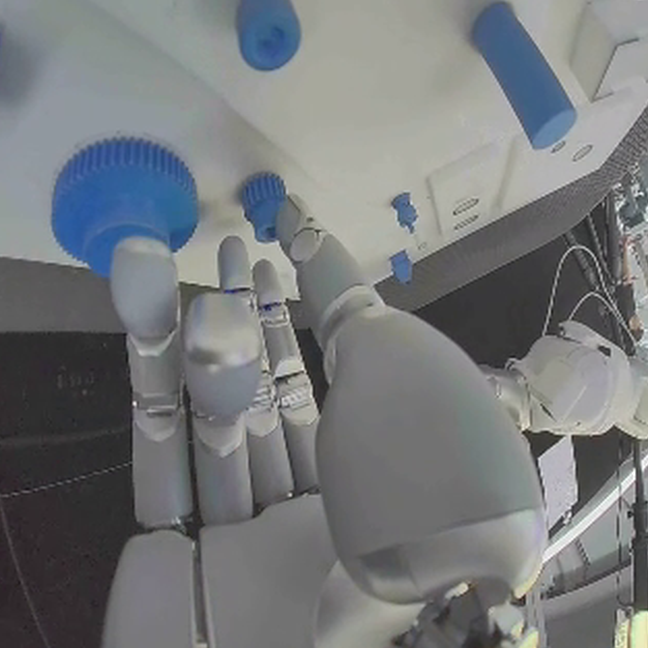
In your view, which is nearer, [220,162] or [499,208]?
[220,162]

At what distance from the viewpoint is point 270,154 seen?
11.1 centimetres

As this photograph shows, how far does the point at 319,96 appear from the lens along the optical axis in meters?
0.081

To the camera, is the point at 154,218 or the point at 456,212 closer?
the point at 154,218

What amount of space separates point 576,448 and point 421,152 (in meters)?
1.459

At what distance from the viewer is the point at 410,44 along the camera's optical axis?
0.068 m

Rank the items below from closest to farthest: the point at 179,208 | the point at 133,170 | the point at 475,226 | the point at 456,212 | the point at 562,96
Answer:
the point at 562,96 < the point at 133,170 < the point at 179,208 < the point at 456,212 < the point at 475,226

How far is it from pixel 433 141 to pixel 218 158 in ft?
0.362

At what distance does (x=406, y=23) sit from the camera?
0.061m

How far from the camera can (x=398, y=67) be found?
7.6 centimetres

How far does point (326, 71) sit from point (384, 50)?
0.019 m

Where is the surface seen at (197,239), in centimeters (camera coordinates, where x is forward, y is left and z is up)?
(14.5, 7.1, 3.8)

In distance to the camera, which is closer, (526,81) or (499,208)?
(526,81)

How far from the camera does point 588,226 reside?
0.558 metres

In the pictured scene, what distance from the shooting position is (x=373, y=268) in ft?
0.981

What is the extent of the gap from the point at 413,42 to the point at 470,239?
0.991ft

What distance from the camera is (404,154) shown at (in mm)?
136

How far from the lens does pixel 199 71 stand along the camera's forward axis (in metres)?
0.058

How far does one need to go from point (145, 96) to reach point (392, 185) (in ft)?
0.454

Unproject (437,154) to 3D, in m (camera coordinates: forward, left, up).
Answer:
(0.146, -0.066, 0.081)

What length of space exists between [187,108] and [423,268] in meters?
0.354

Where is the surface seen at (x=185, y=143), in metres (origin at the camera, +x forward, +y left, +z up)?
(0.090, 0.052, 0.054)

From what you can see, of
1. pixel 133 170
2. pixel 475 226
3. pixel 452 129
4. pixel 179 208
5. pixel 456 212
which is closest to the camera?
pixel 133 170
